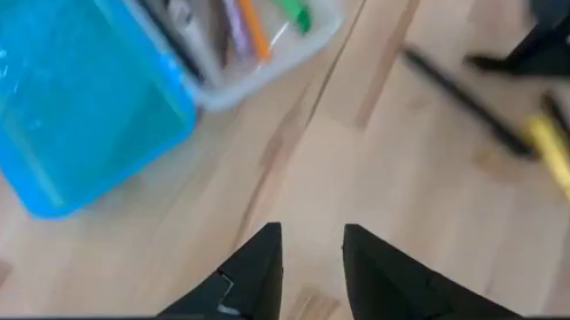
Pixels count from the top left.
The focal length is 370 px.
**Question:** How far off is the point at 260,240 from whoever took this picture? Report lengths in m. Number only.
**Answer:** 0.091

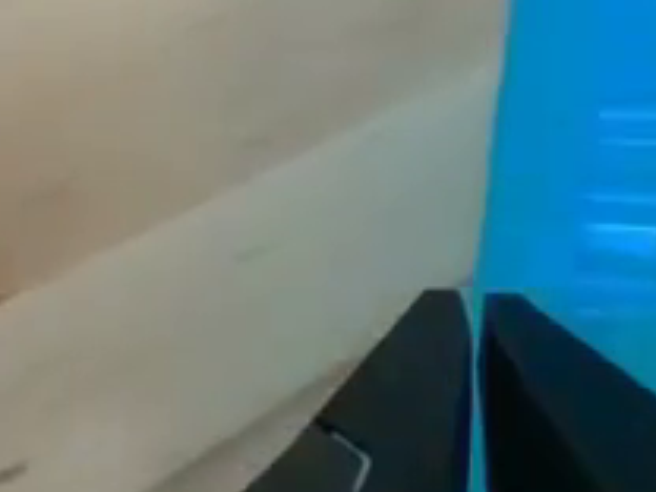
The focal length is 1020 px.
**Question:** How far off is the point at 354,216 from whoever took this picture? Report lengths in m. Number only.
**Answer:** 0.182

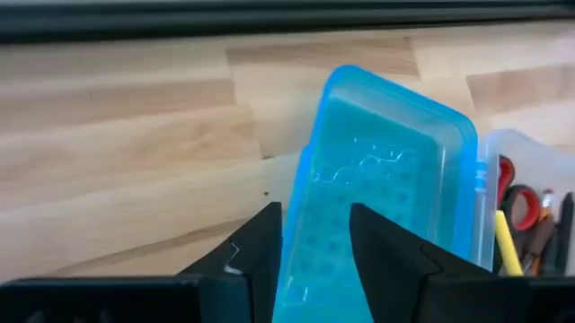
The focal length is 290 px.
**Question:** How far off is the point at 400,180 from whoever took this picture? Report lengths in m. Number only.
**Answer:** 0.242

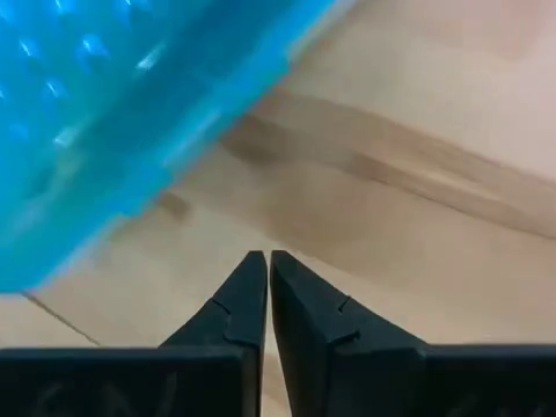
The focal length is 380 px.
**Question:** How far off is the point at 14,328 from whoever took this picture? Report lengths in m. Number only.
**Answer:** 0.192

